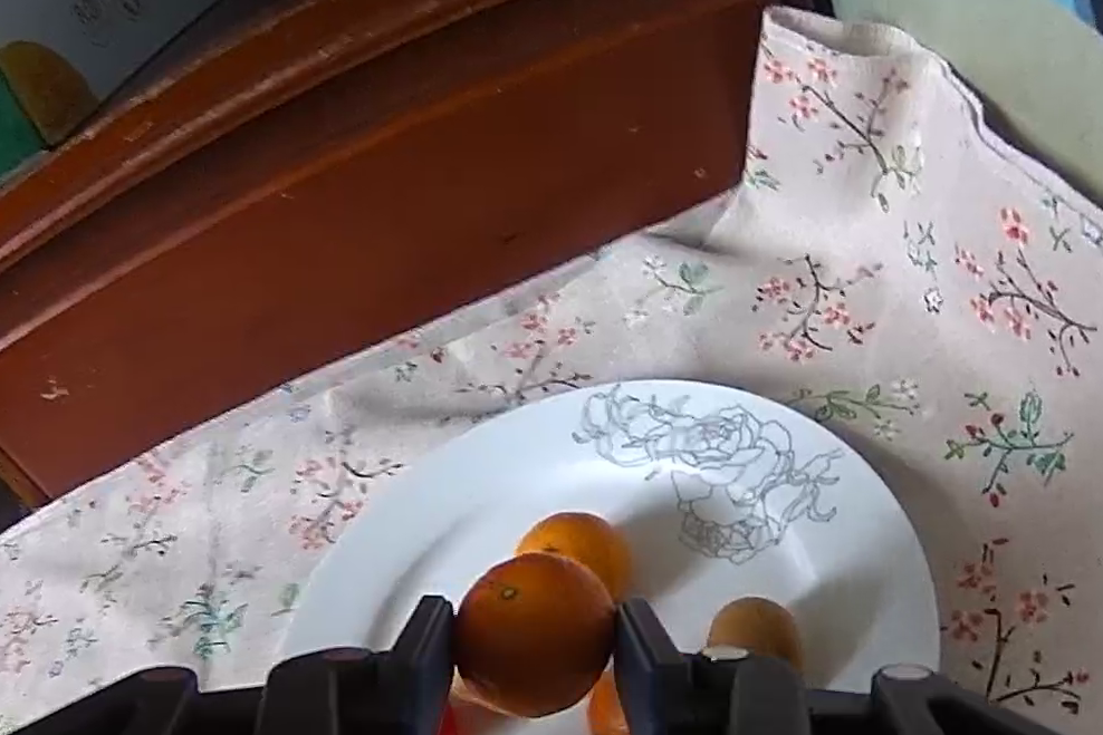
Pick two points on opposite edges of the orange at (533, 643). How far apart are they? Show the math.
True size: about 2.8 cm
Endpoints: (533, 552), (533, 716)
Size in pixels = 716 - 552 = 164 px
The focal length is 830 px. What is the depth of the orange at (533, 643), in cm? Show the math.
Depth = focal length * true size / size in pixels = 830 * 2.8 / 164 = 14.2 cm
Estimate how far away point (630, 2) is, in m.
0.285
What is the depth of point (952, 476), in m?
0.232
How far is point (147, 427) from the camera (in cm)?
38.8
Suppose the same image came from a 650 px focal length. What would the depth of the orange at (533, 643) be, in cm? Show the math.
Depth = focal length * true size / size in pixels = 650 * 2.8 / 164 = 11.1 cm
